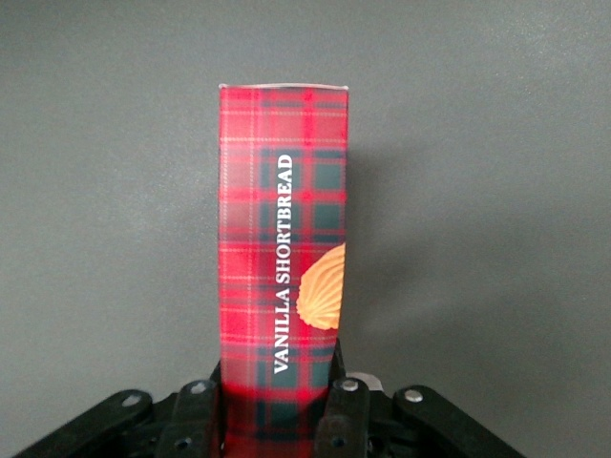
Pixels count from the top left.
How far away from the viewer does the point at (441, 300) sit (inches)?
Close to 8.5 in.

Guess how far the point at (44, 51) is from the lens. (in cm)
Close to 21.8 cm.

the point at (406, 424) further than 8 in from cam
nope

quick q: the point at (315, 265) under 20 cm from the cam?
yep

